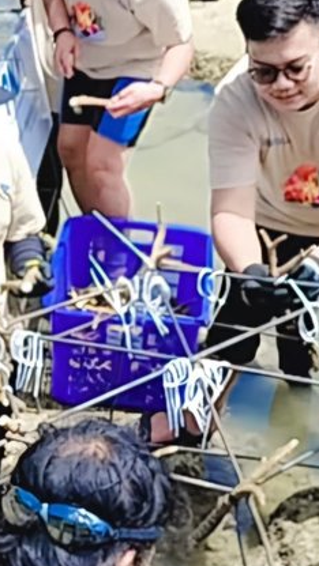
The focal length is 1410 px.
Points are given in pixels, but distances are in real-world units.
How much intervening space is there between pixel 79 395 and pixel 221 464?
0.53 metres

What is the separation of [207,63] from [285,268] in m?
3.90

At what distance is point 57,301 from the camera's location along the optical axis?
4.92 m

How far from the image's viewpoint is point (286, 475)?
4636 millimetres

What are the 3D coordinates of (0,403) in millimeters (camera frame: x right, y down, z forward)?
(-412, 313, 3641)

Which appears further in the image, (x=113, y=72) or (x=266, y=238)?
(x=113, y=72)

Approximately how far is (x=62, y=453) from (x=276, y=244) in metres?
1.67

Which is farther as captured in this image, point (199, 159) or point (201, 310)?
point (199, 159)

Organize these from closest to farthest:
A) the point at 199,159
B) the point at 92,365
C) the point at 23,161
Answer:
1. the point at 23,161
2. the point at 92,365
3. the point at 199,159

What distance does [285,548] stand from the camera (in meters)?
4.14

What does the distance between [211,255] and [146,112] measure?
573 millimetres

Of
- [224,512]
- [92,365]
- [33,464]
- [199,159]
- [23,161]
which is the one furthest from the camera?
[199,159]

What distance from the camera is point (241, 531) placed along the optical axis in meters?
4.32

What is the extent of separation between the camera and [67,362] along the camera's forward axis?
464 cm

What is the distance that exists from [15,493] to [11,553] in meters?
0.10

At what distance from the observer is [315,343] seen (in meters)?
3.58

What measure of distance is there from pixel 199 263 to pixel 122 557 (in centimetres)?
306

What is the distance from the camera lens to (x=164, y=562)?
424 cm

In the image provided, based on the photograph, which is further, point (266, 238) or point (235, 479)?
point (235, 479)

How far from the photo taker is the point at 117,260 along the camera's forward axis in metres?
5.08

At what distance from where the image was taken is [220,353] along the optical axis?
430 cm

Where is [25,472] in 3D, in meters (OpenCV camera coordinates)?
(-0.21, 0.29, 2.16)

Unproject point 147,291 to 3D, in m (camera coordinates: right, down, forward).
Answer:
(-0.03, 0.03, 4.17)
